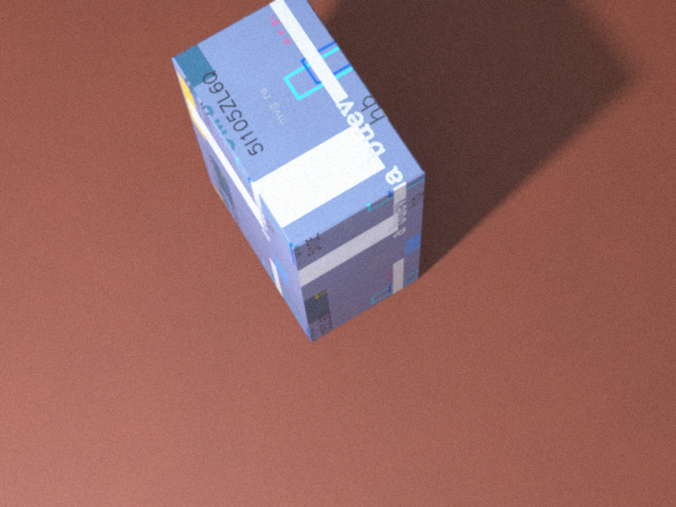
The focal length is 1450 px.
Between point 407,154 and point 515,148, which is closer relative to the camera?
point 407,154

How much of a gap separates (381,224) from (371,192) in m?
0.04

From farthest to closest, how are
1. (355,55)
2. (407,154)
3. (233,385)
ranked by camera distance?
(355,55)
(233,385)
(407,154)

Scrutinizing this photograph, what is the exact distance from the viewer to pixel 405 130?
79.0cm

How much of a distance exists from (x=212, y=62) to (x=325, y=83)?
0.05 metres

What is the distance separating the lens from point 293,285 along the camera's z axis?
26.85 inches

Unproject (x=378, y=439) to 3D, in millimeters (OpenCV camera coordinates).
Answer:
(21, 94, 737)

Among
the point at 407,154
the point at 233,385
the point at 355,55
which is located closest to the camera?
the point at 407,154

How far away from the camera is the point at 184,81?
643 millimetres

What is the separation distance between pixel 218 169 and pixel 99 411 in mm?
143

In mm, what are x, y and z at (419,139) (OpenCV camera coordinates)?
(44, -62, 788)

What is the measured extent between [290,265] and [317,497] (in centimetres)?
14.1

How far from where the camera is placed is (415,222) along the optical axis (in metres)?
0.67

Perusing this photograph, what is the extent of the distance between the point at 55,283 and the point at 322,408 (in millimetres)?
157

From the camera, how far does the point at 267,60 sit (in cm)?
63.6

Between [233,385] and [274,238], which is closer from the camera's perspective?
[274,238]

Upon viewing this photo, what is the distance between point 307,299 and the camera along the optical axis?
26.87 inches

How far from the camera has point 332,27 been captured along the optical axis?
0.81 meters

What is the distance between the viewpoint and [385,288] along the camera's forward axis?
0.74m

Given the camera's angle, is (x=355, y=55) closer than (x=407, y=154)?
No

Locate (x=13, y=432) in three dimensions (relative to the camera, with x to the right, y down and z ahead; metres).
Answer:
(-0.166, 0.092, 0.744)

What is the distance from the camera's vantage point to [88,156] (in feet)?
2.60

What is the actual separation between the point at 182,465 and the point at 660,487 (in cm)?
24.0
